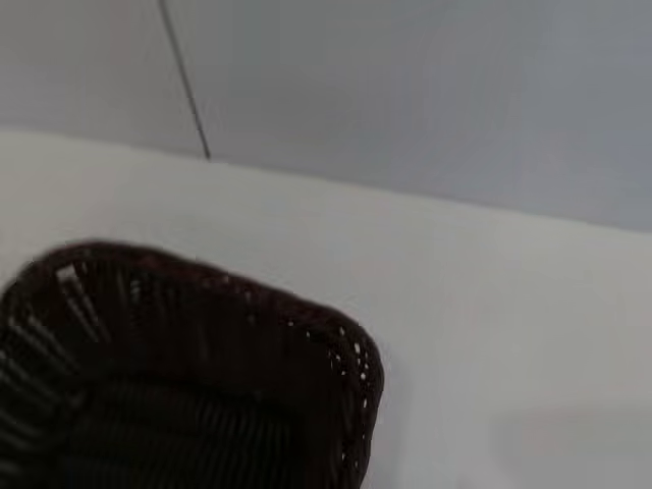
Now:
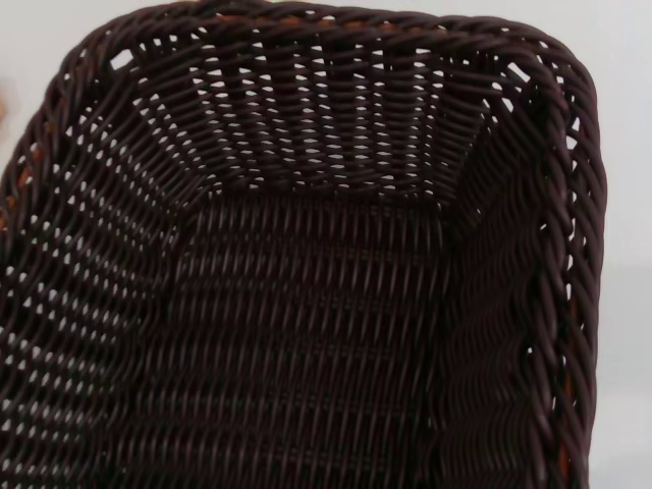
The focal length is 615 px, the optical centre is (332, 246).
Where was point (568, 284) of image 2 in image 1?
out of view
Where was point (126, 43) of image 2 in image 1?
[73, 262]
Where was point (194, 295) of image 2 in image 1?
[81, 455]
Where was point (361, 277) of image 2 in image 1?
[216, 467]
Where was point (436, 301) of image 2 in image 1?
out of view
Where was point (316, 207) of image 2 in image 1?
[199, 398]
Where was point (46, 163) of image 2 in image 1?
out of view
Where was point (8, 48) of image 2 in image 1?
out of view
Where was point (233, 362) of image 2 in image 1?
out of view
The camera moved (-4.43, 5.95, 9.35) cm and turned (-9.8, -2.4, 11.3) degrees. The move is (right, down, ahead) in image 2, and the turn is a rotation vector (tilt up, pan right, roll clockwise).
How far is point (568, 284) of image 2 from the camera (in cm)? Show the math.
In image 1: out of view, so can't triangulate
Depth by eye ≈ 18.5 cm
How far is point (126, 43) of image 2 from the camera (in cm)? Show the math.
In image 1: (73, 262)
Lens distortion: small
With the camera's turn undone = (73, 262) rotated by (9.8, 2.4, -11.3) degrees = (100, 205)
Shift in y = 205 - 43 = 162 px
Pixels from centre = 205 - 246 = -41 px
Depth = (focal length × move down - pixels from centre × move ahead) / shift = (615 × 5.95 - (-41) × 9.35) / 162 = (3659.25 - (-383.35)) / 162 = 4042.6 / 162 = 25.0 cm
